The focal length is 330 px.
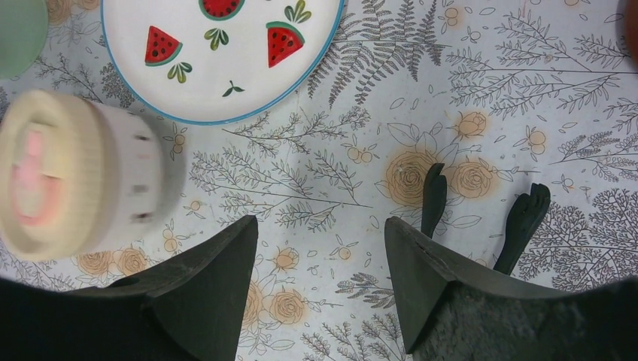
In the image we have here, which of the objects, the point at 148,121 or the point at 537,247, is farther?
the point at 148,121

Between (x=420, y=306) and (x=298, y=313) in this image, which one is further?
(x=298, y=313)

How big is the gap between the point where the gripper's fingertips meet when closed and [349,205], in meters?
0.104

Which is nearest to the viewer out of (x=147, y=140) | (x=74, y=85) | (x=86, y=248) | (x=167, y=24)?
(x=86, y=248)

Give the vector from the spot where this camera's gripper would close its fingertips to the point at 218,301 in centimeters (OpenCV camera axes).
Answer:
(-2.9, 1.6, -5.5)

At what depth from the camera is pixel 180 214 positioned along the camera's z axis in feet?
0.913

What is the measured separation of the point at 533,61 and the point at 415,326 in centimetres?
21.7

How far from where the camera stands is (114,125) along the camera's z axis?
22.0 centimetres

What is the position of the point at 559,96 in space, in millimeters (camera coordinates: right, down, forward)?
(164, -61, 223)

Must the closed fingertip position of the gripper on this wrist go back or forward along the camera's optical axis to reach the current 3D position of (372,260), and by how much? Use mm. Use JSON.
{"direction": "forward", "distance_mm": 98}

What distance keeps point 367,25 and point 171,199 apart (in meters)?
0.215

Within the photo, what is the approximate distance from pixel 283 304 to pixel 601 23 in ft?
0.997

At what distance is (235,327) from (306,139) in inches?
6.63

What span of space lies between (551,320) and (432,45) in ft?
0.769

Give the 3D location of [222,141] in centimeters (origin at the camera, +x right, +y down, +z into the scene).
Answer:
(-8.3, -3.5, 27.1)

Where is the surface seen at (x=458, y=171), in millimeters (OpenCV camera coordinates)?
(99, -9, 236)

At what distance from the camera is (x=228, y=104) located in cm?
25.8

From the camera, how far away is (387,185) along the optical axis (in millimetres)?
245

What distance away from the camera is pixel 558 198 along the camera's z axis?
0.223m

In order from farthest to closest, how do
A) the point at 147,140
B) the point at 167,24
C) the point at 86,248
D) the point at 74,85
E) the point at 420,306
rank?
the point at 74,85 → the point at 167,24 → the point at 147,140 → the point at 86,248 → the point at 420,306

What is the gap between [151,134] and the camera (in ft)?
0.821

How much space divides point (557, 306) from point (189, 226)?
27.5cm

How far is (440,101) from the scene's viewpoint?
0.238 m

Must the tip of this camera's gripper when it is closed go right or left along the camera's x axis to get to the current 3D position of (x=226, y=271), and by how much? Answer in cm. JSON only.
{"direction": "left", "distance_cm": 2.9}

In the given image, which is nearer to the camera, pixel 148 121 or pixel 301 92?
pixel 301 92

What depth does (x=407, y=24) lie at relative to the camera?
243mm

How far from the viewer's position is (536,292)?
0.230ft
